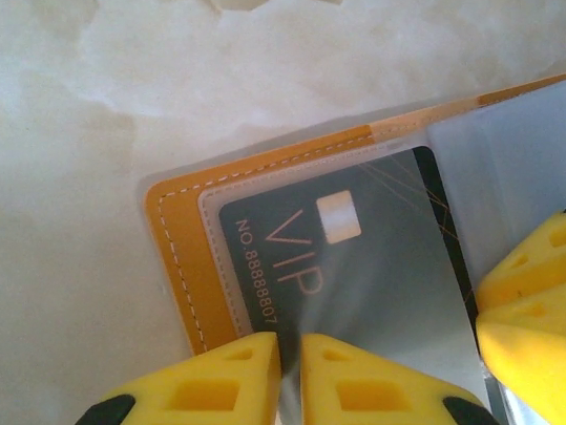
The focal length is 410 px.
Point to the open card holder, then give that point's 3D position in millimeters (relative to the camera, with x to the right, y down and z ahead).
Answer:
[175, 263], at (-24, 11, 92)

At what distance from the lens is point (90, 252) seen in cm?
8.6

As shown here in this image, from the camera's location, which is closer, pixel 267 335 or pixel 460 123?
pixel 267 335

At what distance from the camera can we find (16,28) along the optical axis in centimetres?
8.1

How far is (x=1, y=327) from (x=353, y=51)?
104 mm

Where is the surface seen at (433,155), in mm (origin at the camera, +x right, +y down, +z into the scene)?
(39, -15, 107)

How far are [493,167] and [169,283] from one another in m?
0.092

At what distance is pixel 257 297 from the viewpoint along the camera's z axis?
3.69 inches

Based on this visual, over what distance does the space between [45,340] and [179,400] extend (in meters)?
0.033

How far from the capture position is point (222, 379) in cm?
7.1

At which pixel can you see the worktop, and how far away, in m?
(112, 75), 0.088 m

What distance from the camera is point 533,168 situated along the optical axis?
121 millimetres

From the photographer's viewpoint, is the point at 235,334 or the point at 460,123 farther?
the point at 460,123

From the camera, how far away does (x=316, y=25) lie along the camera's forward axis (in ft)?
0.353

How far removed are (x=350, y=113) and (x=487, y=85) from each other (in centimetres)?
5.4

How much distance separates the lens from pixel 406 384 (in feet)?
0.225

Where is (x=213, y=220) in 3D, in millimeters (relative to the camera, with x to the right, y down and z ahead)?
(-16, 2, 93)

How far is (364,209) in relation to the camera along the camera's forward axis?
100mm
